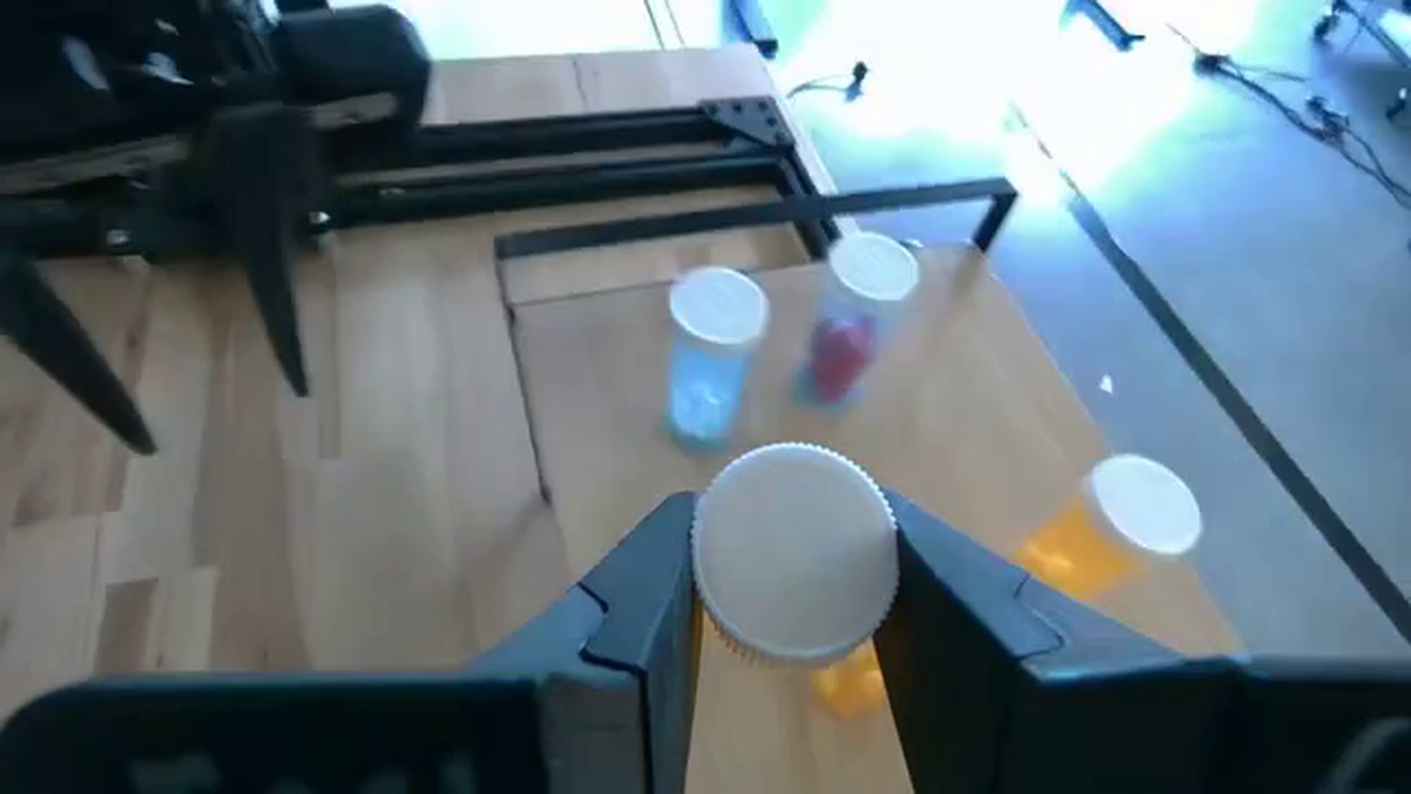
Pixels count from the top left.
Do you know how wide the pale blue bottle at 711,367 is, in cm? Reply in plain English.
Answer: To fit around the pale blue bottle at 711,367, the fingers should spread 2.2 cm.
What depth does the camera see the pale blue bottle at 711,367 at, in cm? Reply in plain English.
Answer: In this image, the depth of the pale blue bottle at 711,367 is roughly 19.7 cm.
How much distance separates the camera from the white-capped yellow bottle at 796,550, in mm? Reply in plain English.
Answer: The distance between the lens and the white-capped yellow bottle at 796,550 is 85 mm.
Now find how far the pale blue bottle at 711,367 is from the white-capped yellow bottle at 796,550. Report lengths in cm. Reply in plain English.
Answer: The distance of the white-capped yellow bottle at 796,550 from the pale blue bottle at 711,367 is about 11.6 cm.
